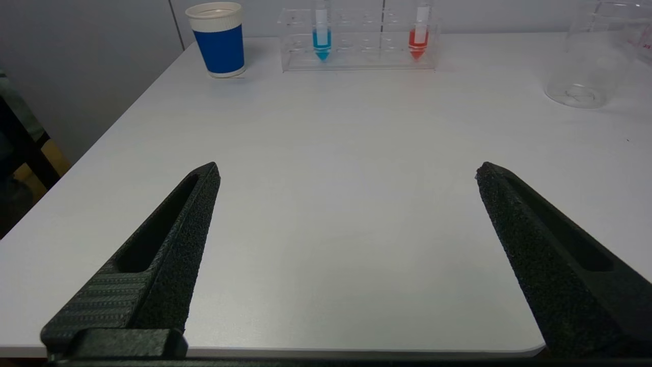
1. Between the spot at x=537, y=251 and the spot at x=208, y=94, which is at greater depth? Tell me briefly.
The spot at x=208, y=94, by depth.
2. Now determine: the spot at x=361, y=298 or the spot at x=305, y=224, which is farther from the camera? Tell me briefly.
Probably the spot at x=305, y=224.
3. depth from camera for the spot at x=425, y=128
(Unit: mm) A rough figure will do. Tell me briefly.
That's 383 mm.
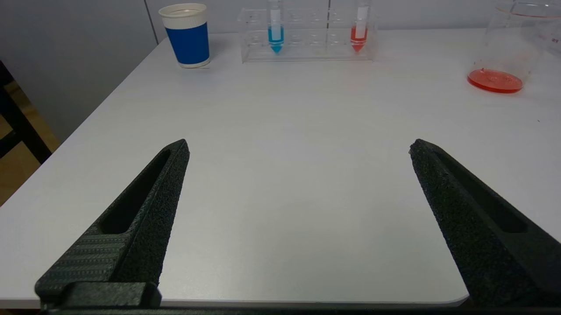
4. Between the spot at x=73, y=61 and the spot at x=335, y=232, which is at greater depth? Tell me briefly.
The spot at x=73, y=61, by depth.
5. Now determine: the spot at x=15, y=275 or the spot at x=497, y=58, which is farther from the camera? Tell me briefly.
Probably the spot at x=497, y=58.
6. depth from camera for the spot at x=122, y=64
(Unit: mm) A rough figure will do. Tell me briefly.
That's 726 mm.
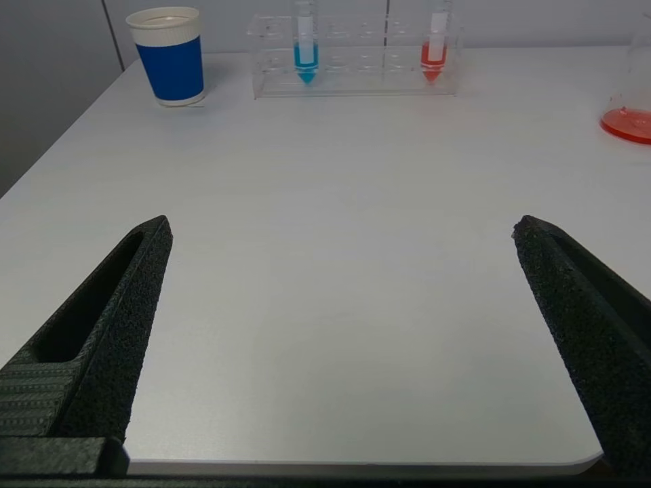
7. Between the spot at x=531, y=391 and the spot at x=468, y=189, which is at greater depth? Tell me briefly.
The spot at x=468, y=189, by depth.
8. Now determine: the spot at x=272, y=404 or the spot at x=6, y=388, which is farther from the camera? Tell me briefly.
Probably the spot at x=272, y=404.
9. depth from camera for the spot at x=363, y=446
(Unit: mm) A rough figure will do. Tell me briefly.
That's 209 mm.
